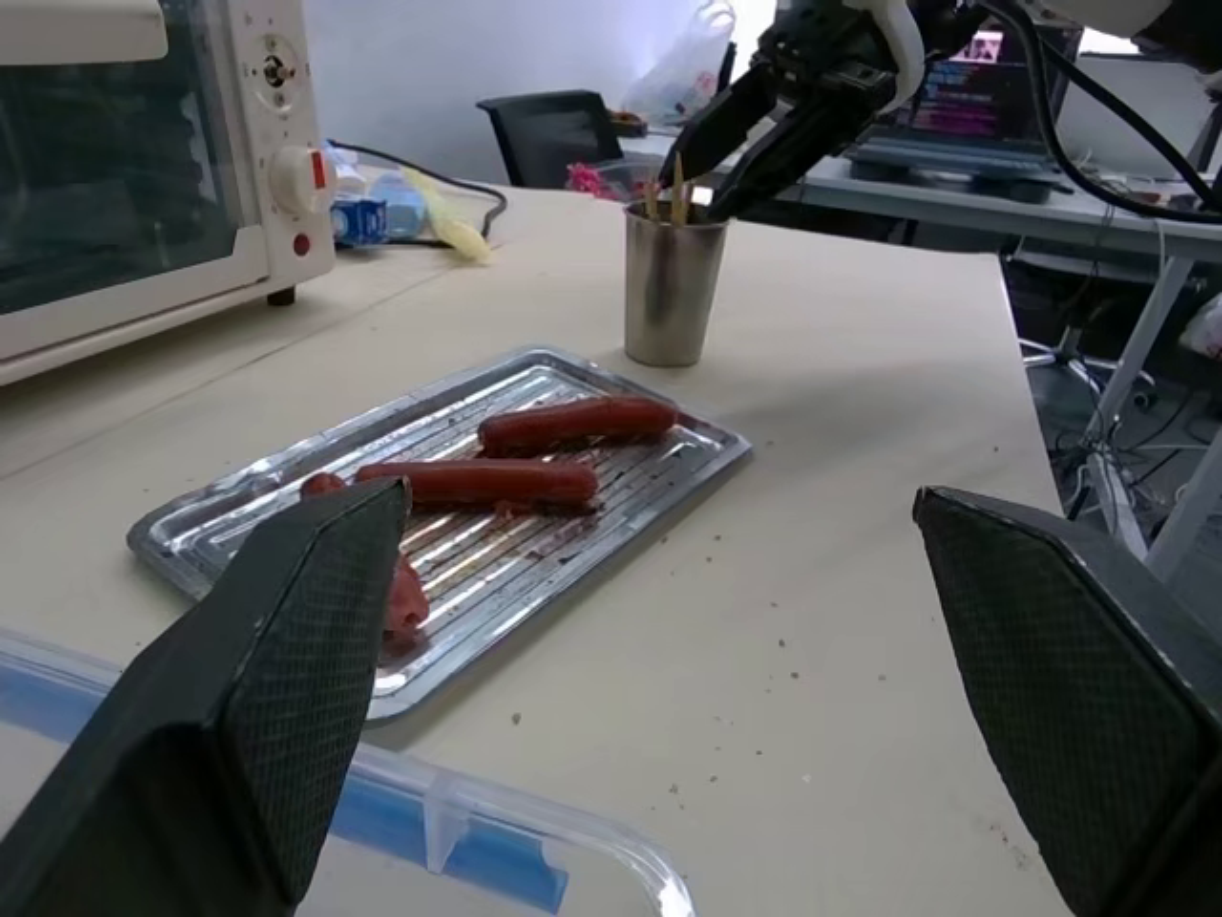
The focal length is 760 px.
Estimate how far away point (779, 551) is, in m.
0.280
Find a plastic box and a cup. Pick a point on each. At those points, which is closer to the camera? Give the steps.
Plastic box: at (426, 839), depth: about 15.9 cm
Cup: at (673, 258), depth: about 41.1 cm
Comparison: 15.9 < 41.1
Answer: plastic box
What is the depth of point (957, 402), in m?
0.426
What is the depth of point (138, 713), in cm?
5.7
